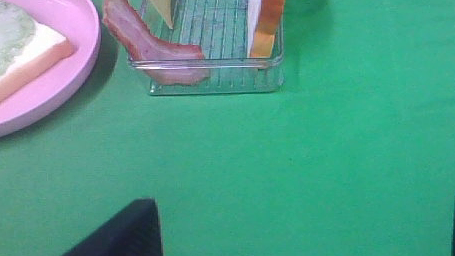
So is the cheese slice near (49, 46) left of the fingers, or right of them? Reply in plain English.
For alignment with the cheese slice near (49, 46), the direction of travel is left.
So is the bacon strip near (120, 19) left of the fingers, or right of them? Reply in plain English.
For alignment with the bacon strip near (120, 19), the direction of travel is left.
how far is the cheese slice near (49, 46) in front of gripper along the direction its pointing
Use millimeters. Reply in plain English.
For the fingertips to be even with the cheese slice near (49, 46), the arm must advance 360 millimeters.
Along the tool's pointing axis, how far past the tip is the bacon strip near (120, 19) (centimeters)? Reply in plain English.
Along the tool axis, the bacon strip near (120, 19) sits beyond the tool tip by 31.6 centimeters.
